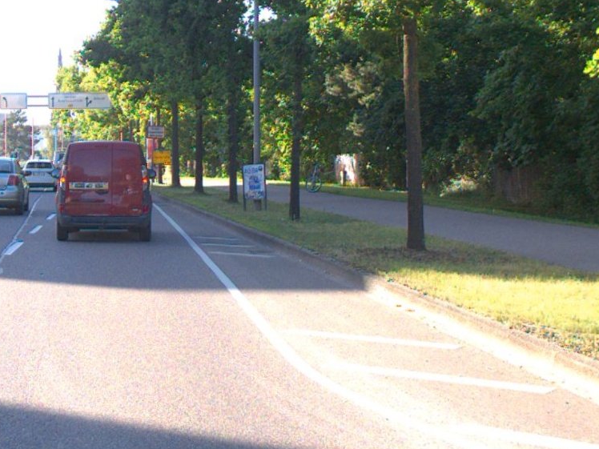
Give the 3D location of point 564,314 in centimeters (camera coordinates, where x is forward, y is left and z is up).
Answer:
(1193, -233, -76)

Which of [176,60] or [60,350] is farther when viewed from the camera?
[176,60]

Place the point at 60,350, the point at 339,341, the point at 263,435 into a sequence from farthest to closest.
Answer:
the point at 339,341 → the point at 60,350 → the point at 263,435

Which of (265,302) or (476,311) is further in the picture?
(265,302)

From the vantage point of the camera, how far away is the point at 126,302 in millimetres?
13703

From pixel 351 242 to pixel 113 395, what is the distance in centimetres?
1320

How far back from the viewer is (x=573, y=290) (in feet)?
48.3

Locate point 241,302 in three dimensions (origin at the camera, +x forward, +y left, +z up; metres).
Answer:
(13.96, 0.63, -0.80)

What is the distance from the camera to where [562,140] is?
31001 millimetres

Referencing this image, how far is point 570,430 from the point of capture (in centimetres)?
772

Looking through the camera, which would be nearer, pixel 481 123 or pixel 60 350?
pixel 60 350

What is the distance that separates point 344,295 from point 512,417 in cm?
682

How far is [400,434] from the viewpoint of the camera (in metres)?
7.57

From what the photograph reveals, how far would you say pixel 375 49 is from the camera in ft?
68.6

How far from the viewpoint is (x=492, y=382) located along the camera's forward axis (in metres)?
9.29

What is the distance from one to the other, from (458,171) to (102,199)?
38.0 meters

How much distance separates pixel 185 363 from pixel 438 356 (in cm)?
209

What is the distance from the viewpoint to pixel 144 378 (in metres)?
8.99

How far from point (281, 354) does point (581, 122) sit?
20.2 meters

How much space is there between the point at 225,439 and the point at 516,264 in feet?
36.5

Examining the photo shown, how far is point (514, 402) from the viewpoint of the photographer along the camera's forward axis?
336 inches

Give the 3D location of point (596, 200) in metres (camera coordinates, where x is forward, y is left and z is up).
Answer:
(34.50, -7.58, 0.62)

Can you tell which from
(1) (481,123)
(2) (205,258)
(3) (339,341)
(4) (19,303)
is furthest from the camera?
(1) (481,123)
